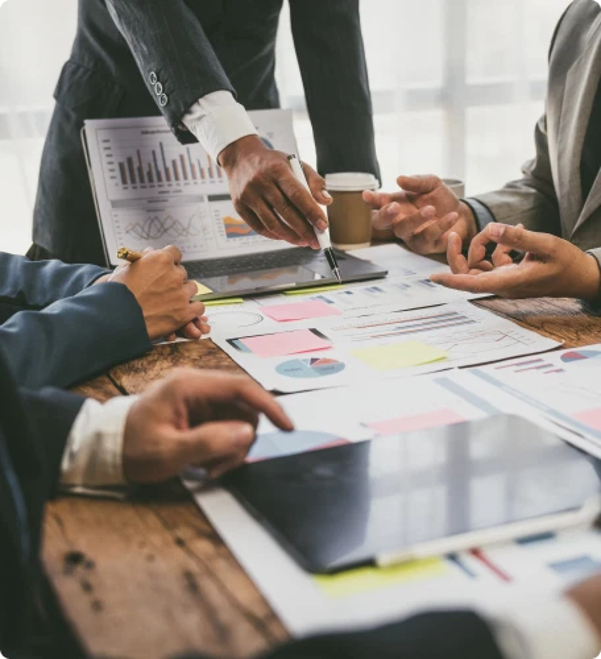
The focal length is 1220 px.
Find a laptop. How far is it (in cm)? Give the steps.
Location: (195, 210)
Endpoints: (85, 146), (382, 276)
Size in pixels = √((382 - 85)² + (276 - 146)²) = 324 px
True size ≈ 38.0 cm
Distance from the camera = focal length × true size / size in pixels = 1220 × 38.0 / 324 = 143.1 cm
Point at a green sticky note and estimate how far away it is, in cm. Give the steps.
Location: (380, 577)
Endpoints: (319, 587), (447, 566)
Size in pixels = √((447 - 319)² + (587 - 566)²) = 130 px
True size ≈ 8.0 cm
Distance from the camera = focal length × true size / size in pixels = 1220 × 8.0 / 130 = 75.1 cm
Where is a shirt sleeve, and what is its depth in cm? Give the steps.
Location: (96, 447)
Endpoints: (81, 492), (112, 398)
Size in pixels = √((112 - 81)² + (492 - 398)²) = 99 px
True size ≈ 6.8 cm
Distance from the camera = focal length × true size / size in pixels = 1220 × 6.8 / 99 = 83.8 cm
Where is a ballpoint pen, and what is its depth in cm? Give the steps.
Location: (318, 232)
Endpoints: (291, 154), (340, 282)
Size in pixels = √((340 - 291)² + (282 - 154)²) = 137 px
True size ≈ 13.8 cm
Distance from the camera = focal length × true size / size in pixels = 1220 × 13.8 / 137 = 122.9 cm
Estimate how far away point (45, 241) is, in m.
1.545
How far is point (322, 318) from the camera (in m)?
1.175
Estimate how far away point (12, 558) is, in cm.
75.5
